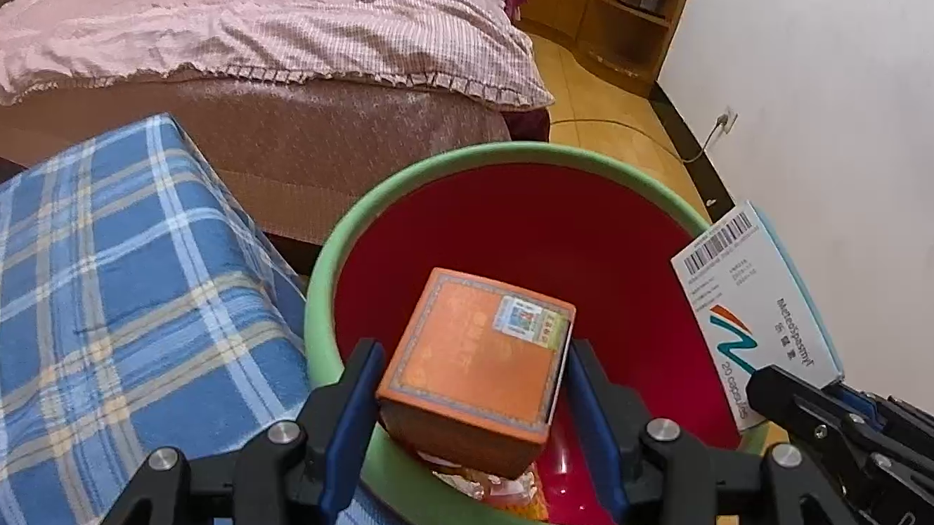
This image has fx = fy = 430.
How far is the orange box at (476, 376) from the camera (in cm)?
10.9
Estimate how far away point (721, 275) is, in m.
0.154
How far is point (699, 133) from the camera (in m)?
1.591
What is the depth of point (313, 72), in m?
0.604
